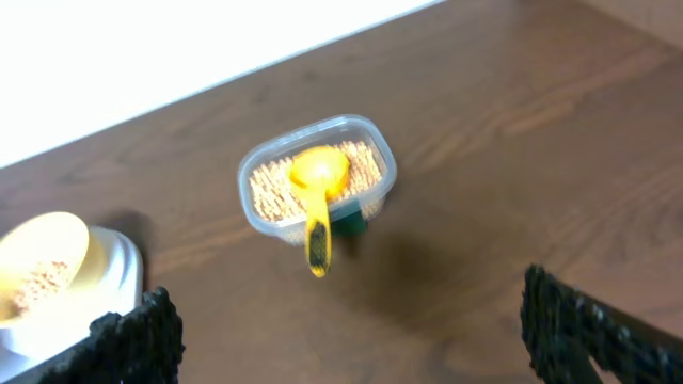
From the hand's current position, the scale at 29,342 is to the left.
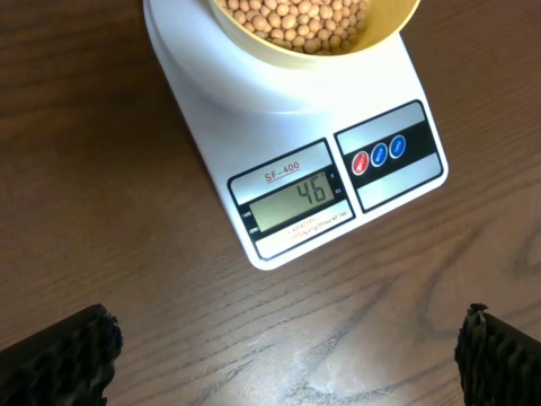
From the hand's current position, the bowl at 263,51 is to the left.
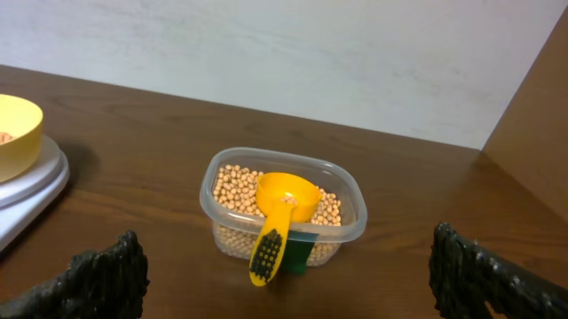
From the hand's current position, the bowl at 20,112 is to the left.
